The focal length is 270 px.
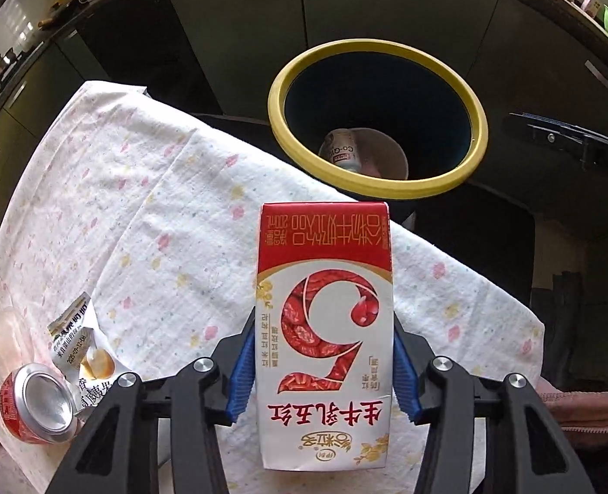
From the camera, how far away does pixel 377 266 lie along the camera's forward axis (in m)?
0.094

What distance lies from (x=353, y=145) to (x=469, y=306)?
27.6 centimetres

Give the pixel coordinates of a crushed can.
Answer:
[35, 405]

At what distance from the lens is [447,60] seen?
1.389 feet

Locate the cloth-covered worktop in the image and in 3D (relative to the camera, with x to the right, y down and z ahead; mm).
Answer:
[156,206], at (-101, -28, 161)

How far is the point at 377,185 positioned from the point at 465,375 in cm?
15.8

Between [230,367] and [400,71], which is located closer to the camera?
[230,367]

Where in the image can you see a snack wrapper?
(85, 349)

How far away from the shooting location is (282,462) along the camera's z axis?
76 mm

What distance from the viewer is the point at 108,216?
6.52 inches

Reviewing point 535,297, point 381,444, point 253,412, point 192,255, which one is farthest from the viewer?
point 535,297

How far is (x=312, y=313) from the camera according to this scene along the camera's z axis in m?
0.092

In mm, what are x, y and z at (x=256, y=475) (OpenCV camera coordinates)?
(-30, 132, 111)

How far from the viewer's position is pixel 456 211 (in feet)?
2.628

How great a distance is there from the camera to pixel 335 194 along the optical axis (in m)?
0.152

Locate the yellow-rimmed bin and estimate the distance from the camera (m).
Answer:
[377,119], 0.354 m

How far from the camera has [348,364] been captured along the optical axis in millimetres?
87

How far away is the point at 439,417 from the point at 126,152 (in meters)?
0.259

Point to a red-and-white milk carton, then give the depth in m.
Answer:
(325, 332), 0.090 m

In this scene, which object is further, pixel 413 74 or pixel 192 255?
pixel 413 74

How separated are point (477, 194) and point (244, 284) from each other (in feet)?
3.164

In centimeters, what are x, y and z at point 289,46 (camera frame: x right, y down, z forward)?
(-4.5, -52.5, 55.6)
